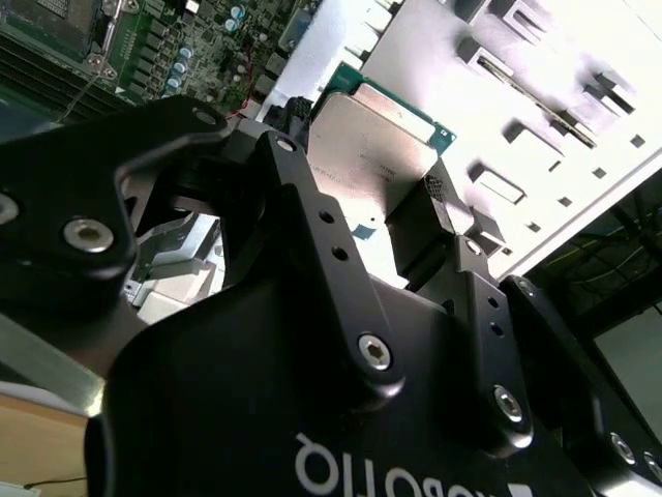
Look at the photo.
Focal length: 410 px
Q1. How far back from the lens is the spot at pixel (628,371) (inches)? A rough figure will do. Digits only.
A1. 50

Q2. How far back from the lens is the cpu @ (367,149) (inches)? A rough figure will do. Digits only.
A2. 6

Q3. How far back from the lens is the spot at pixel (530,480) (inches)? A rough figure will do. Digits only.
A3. 3

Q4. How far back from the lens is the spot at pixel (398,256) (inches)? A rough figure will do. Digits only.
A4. 6

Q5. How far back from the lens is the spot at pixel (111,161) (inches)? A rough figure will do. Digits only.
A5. 3

